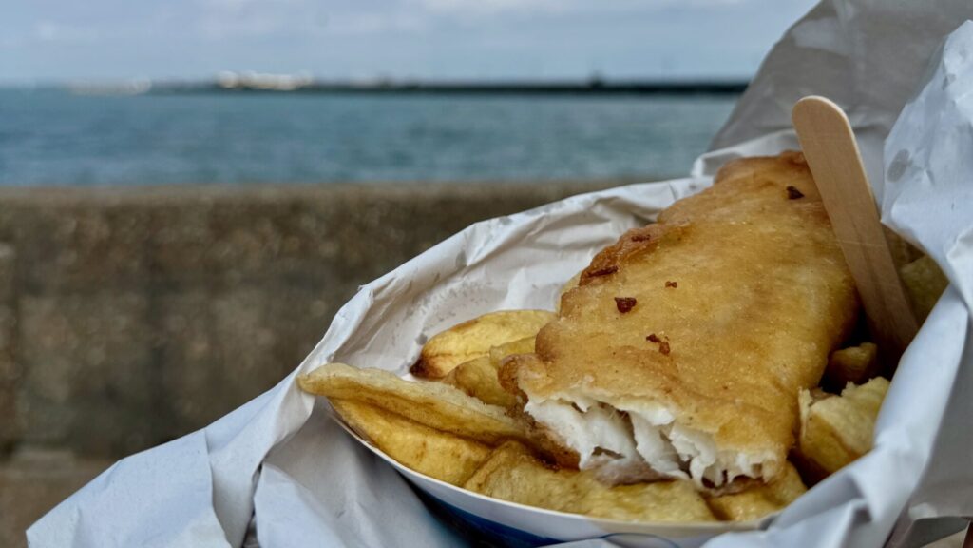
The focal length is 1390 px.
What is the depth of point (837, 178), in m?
0.45
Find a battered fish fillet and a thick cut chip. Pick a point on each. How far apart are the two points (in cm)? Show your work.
Battered fish fillet: at (696, 334), depth ≈ 42.2 cm
Thick cut chip: at (581, 491), depth ≈ 39.8 cm
Gap across the image ≈ 5.7 cm
Depth gap = 42.2 - 39.8 = 2.4 cm
Distance = sqrt(gap across the image^2 + depth gap^2) = sqrt(5.7^2 + 2.4^2) = 6.2 cm
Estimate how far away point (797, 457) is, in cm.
40.6
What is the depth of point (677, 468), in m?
0.40
